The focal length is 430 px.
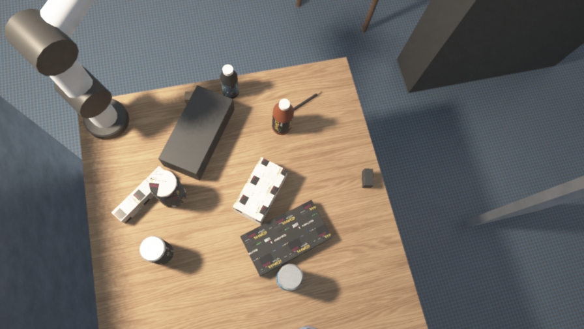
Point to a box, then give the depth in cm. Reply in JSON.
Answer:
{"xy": [197, 132], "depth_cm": 125.9}

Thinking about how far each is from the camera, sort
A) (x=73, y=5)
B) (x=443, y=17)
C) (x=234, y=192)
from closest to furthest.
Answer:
(x=73, y=5) → (x=234, y=192) → (x=443, y=17)

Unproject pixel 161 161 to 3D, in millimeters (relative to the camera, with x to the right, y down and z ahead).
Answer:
(-379, -9, 1244)

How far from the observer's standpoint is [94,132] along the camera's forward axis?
1.278 metres

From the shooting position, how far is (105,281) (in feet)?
3.902

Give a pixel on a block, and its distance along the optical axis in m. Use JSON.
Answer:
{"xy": [367, 178], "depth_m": 1.295}

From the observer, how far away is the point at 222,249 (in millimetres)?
1238

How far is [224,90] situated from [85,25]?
1300 millimetres

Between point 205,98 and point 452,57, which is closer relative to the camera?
point 205,98

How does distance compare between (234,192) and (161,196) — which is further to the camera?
(234,192)

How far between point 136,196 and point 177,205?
117 mm

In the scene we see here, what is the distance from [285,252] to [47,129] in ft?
4.750

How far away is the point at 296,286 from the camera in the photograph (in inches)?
43.52

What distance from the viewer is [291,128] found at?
1355mm

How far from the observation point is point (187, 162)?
1230mm

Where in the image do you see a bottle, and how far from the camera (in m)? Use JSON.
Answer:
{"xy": [282, 117], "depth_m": 1.239}

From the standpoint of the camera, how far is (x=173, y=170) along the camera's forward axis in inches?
51.04

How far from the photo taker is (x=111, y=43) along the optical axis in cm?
217.5

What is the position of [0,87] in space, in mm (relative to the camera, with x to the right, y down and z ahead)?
(-1406, -369, 2061)

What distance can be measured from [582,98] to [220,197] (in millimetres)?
2074
